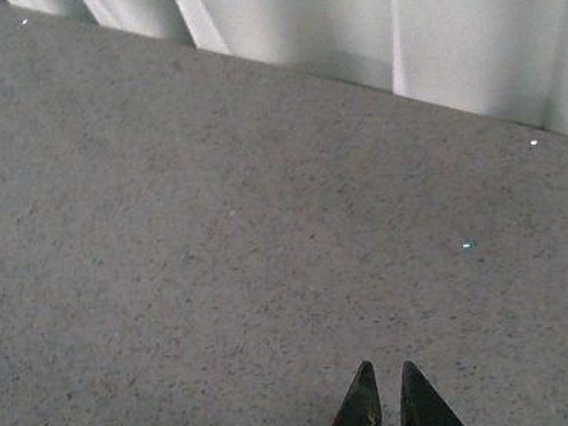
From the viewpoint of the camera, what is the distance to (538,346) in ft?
1.233

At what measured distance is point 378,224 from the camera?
457 millimetres

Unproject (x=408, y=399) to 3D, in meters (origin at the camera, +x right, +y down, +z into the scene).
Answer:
(0.018, 0.027, 0.085)

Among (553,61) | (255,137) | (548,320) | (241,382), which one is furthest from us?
(255,137)

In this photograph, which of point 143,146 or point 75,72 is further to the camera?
point 75,72

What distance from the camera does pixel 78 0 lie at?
2.138 ft

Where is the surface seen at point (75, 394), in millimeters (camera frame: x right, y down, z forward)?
(-150, 131, 438)

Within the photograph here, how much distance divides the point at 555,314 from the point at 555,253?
0.046m

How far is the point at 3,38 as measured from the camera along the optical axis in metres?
0.713

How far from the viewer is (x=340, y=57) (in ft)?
1.851

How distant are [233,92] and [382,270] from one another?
0.784ft

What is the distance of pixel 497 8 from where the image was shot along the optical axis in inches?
15.91

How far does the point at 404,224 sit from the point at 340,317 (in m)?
0.087

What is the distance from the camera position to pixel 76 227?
52.8 centimetres

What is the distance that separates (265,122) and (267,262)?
0.143 m

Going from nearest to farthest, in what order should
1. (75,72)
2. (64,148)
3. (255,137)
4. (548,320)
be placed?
(548,320) → (255,137) → (64,148) → (75,72)

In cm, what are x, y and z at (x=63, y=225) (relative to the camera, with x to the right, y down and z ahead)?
(-18.9, 1.2, 53.2)

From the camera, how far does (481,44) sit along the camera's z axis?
1.423 feet

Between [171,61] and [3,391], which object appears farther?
[171,61]

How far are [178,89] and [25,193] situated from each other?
171 mm

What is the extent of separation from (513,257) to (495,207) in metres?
0.044

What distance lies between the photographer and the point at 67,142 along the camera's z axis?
23.20 inches

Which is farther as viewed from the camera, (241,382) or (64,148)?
(64,148)
